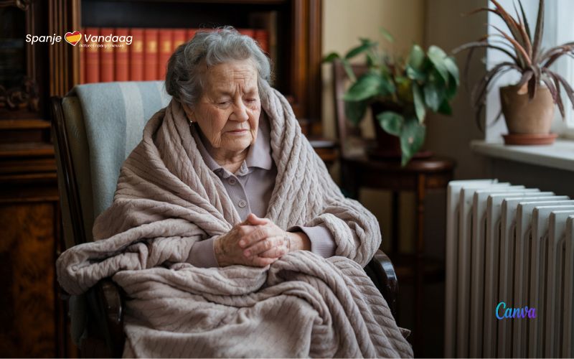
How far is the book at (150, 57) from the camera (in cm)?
269.9
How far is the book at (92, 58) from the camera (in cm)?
262.1
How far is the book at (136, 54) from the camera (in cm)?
268.0
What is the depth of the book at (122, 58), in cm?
266.4
